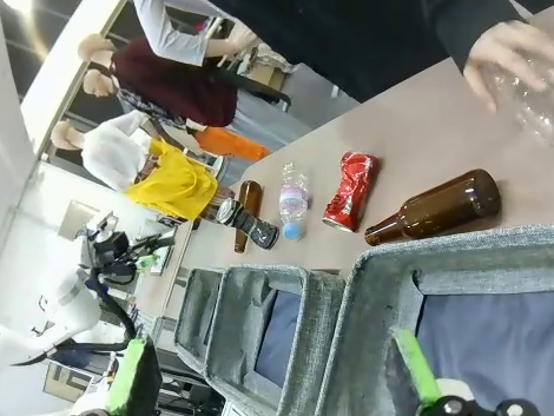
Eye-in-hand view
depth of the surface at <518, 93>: 44.1 centimetres.
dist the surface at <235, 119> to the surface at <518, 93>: 204.8 centimetres.
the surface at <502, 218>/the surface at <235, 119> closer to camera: The surface at <502, 218>.
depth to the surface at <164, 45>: 112.5 centimetres.
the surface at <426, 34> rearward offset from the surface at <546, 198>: 31.1 centimetres.
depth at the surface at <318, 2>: 66.3 centimetres.
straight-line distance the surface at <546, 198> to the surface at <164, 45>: 106.0 centimetres.
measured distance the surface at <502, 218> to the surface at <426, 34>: 41.4 centimetres.
